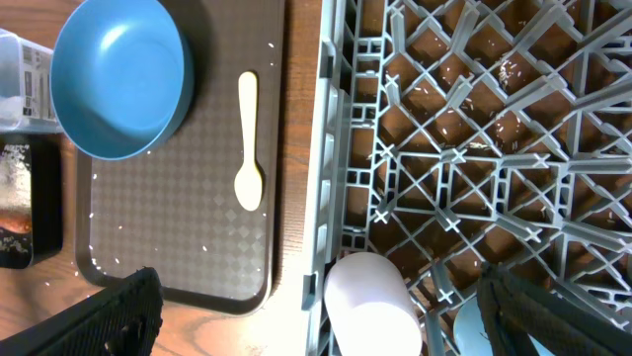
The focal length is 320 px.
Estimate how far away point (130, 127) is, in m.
0.424
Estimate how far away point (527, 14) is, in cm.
29.1
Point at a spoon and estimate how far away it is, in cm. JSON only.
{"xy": [249, 183], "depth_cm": 37.4}
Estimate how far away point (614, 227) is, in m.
0.276
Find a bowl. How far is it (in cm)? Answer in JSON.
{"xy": [121, 67], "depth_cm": 42.6}
